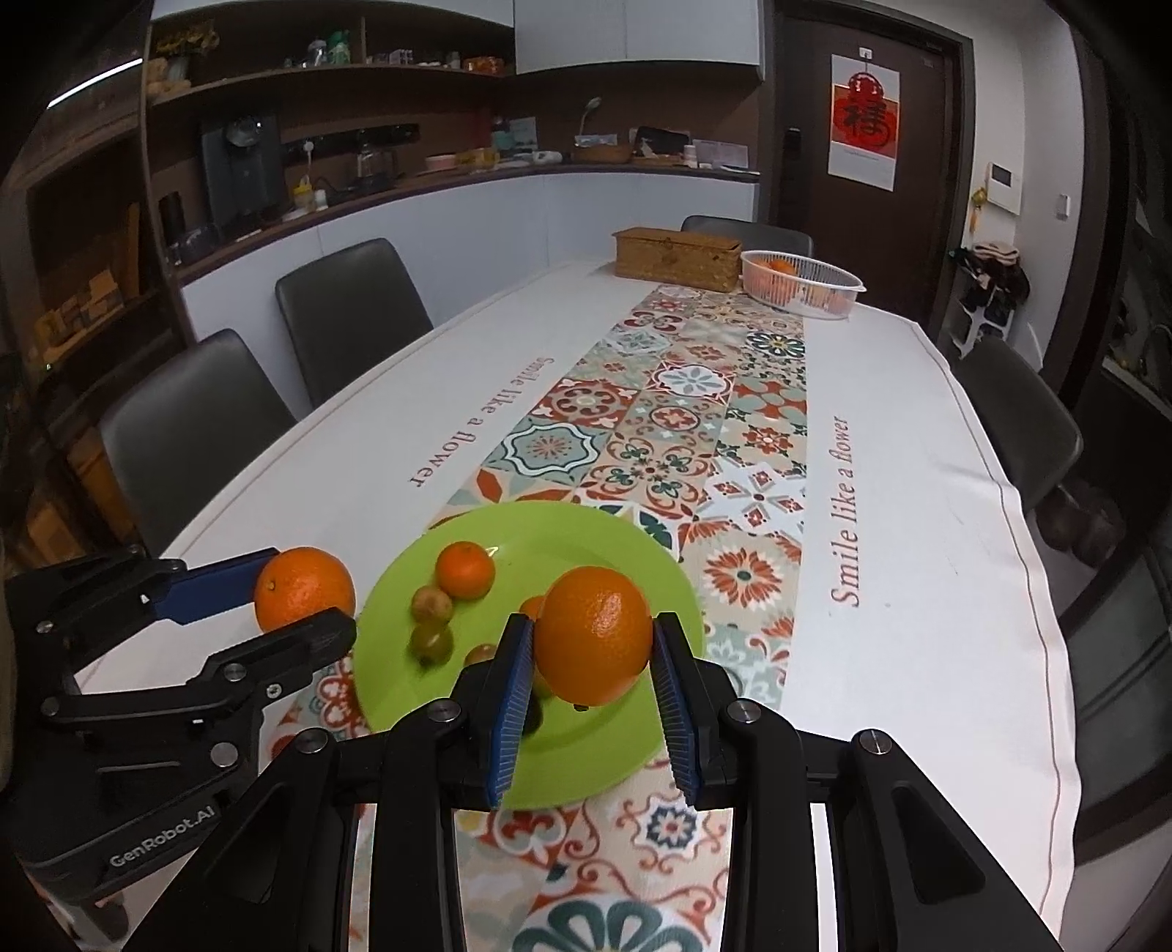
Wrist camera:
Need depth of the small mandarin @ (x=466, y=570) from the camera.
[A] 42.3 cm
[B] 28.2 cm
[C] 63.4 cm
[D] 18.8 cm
[B]
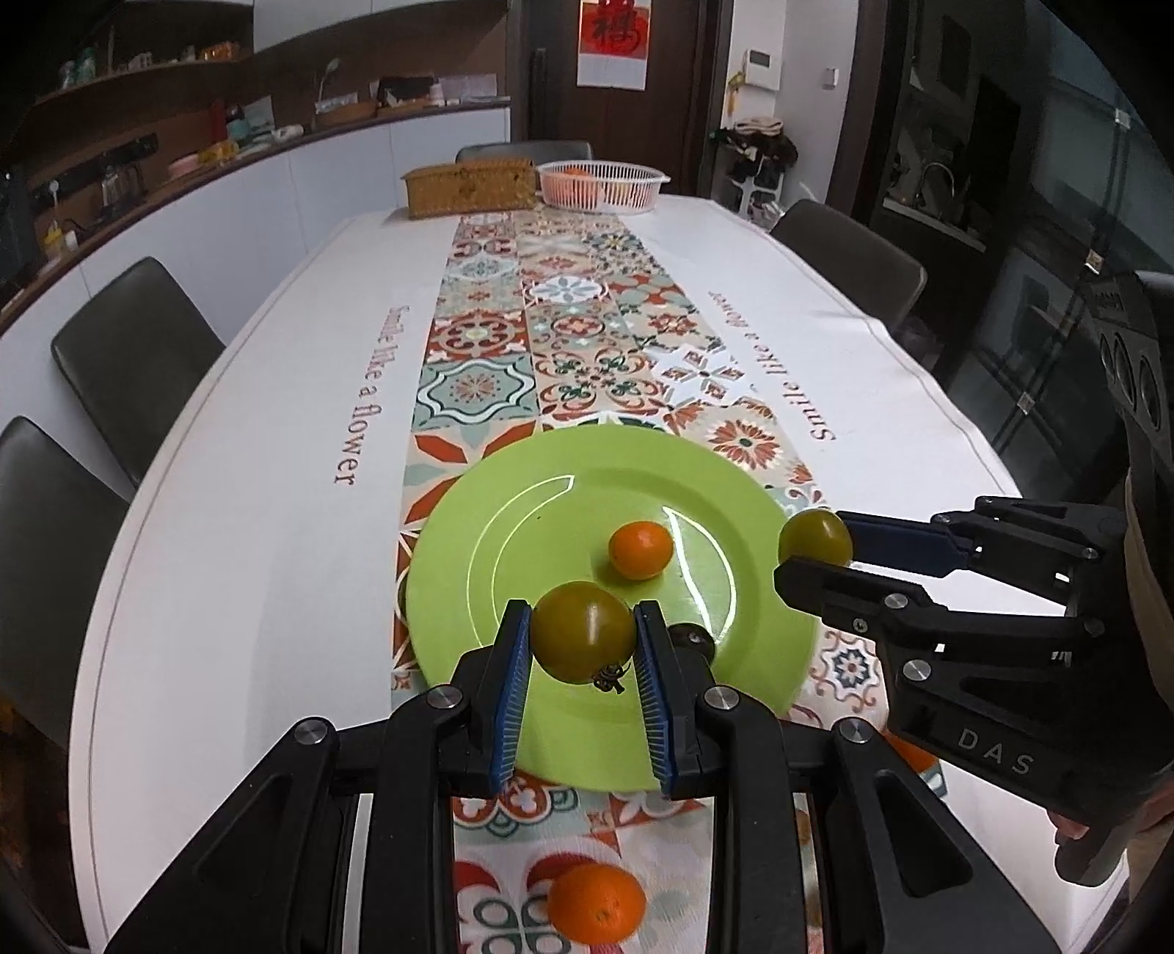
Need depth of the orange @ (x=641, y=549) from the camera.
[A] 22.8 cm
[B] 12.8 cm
[A]
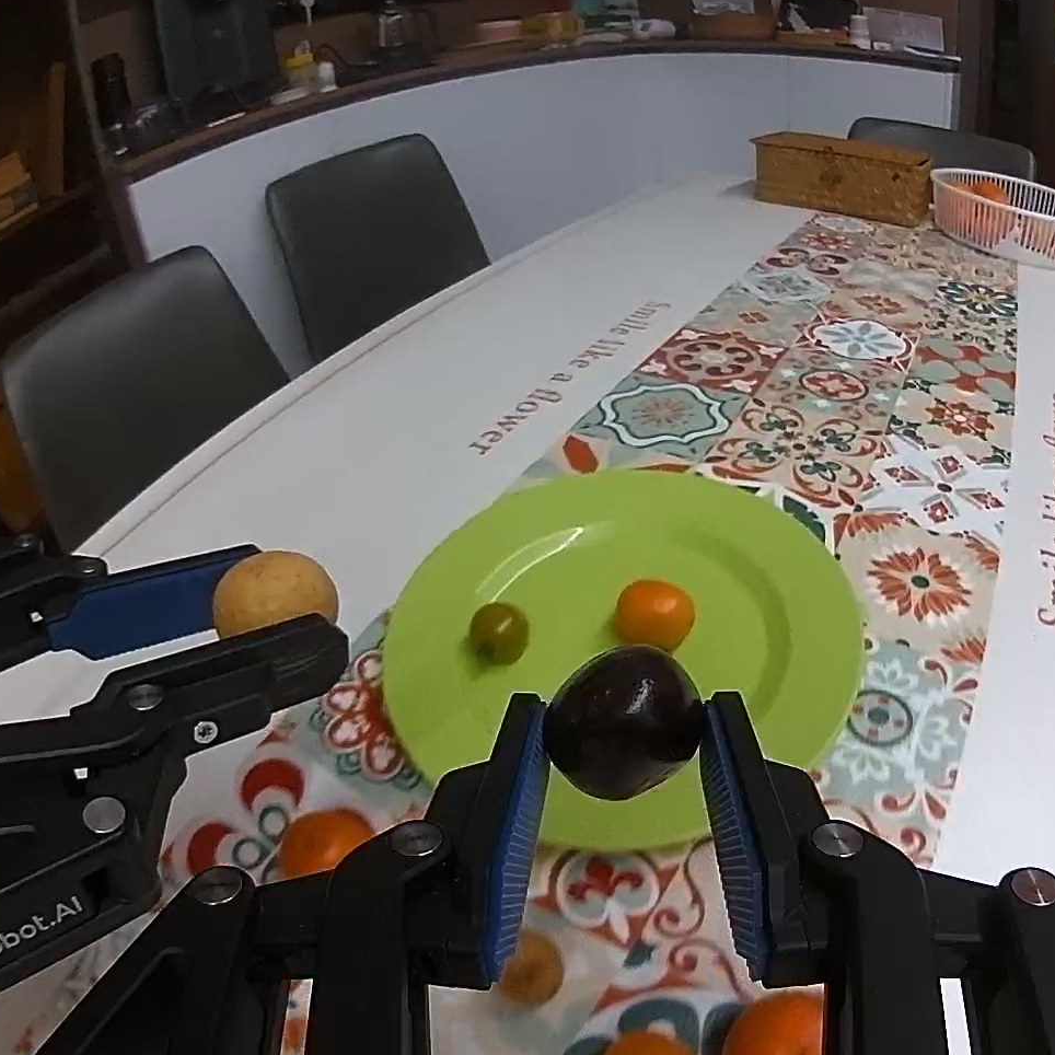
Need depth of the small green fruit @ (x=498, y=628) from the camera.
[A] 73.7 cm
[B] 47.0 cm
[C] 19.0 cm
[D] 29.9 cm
[D]
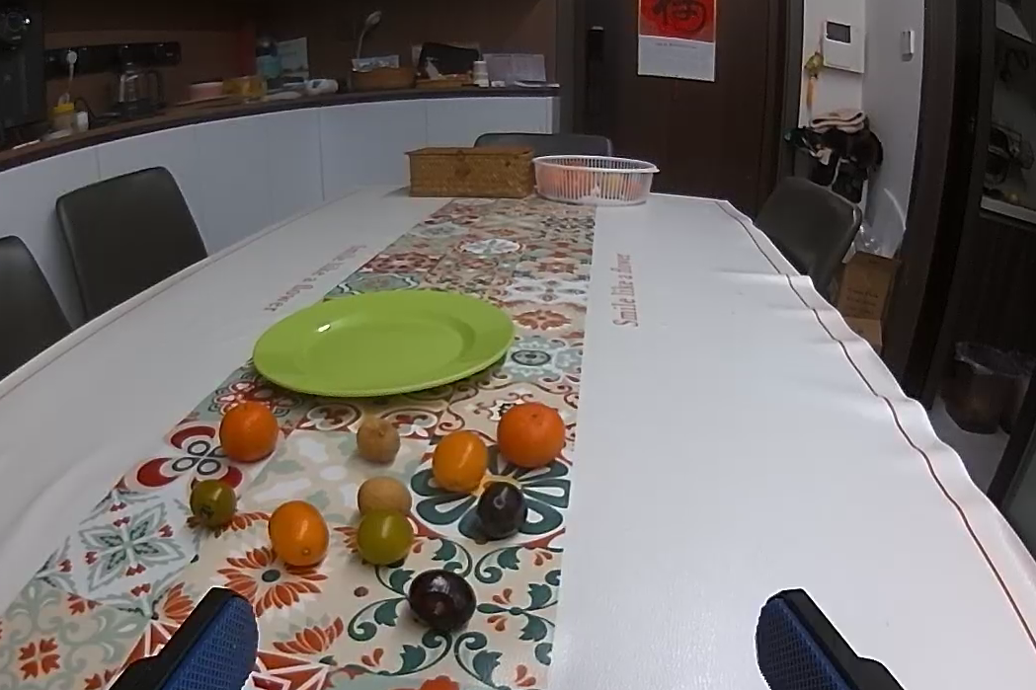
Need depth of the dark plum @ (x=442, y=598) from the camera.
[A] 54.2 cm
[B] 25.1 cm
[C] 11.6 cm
[B]
